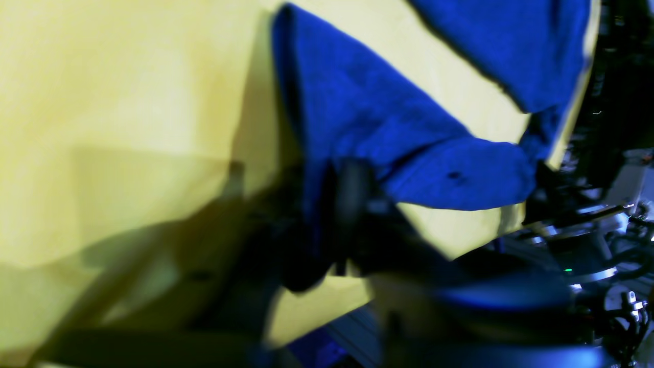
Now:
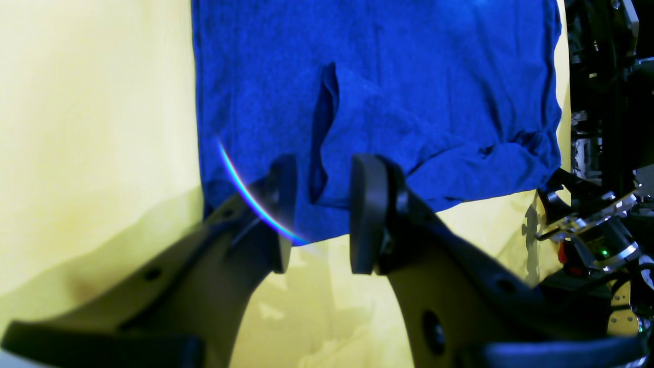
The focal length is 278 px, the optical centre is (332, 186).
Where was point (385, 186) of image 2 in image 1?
on the gripper
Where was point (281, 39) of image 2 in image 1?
out of view
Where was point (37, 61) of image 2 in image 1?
out of view
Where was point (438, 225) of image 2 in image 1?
on the gripper
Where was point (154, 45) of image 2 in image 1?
out of view
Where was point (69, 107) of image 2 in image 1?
out of view
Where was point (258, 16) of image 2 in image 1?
out of view
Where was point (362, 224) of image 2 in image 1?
on the gripper
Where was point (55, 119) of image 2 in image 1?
out of view
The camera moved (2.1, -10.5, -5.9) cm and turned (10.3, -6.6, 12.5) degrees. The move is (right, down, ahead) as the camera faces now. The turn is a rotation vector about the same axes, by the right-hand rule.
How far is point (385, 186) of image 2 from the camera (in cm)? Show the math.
Same point in image 1: it moves with the camera, so can't triangulate
Depth: about 8.9 cm
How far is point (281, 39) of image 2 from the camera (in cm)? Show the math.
Same point in image 1: out of view, so can't triangulate
Depth: about 15.6 cm
